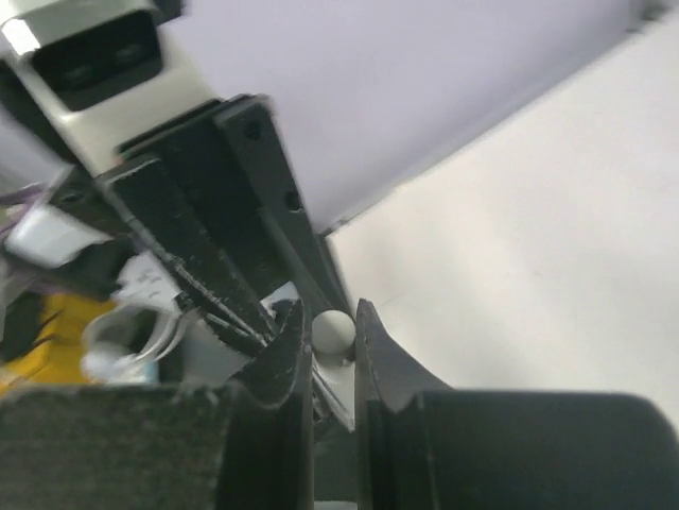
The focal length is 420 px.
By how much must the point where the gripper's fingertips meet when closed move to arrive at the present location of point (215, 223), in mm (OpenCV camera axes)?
(-56, -34, 39)

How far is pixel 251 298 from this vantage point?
0.172 m

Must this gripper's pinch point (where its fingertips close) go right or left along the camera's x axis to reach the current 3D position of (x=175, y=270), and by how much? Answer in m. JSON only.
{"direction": "left", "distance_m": 0.066}

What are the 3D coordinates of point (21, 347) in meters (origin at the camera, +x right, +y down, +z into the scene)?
(-1.628, 0.446, 2.090)

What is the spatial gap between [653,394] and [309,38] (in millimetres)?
646

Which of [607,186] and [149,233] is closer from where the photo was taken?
[149,233]

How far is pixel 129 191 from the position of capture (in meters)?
0.152

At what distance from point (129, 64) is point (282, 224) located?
8.1 cm

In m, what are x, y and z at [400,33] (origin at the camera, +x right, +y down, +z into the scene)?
(0.096, -0.365, 0.663)

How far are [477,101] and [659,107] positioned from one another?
0.955 ft

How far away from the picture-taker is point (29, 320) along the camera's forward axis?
7.038 feet

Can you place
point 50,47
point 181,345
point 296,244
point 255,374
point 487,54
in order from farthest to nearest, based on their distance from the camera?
point 181,345, point 487,54, point 296,244, point 50,47, point 255,374

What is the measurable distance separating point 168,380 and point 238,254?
0.727 metres

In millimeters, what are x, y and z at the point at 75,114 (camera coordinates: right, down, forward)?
(-97, -53, 150)

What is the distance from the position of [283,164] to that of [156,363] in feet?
2.553

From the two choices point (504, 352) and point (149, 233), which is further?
point (504, 352)

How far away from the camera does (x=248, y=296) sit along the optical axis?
17.1 cm

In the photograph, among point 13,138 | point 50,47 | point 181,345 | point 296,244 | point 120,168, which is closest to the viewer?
point 50,47

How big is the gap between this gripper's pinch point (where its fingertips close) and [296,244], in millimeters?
41

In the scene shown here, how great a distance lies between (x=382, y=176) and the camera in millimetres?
860

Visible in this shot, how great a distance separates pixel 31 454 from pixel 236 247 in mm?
169

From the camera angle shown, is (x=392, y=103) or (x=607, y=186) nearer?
(x=607, y=186)

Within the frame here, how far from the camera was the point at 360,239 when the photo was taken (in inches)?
30.66

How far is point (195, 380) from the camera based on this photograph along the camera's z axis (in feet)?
2.610

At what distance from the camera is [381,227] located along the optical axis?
766mm

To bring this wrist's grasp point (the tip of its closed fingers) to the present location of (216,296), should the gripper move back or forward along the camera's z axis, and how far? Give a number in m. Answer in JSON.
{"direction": "forward", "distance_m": 0.019}

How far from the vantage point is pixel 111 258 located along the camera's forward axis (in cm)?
49.4
